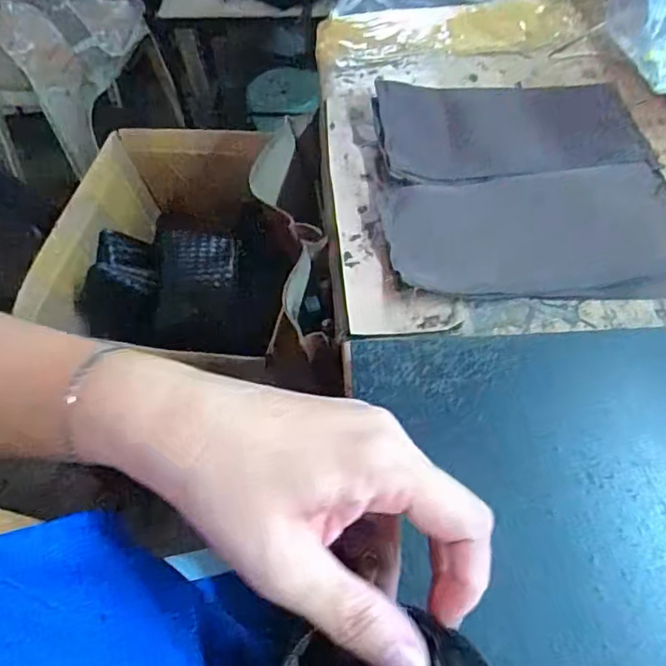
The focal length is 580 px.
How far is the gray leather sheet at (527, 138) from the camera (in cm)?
51.9
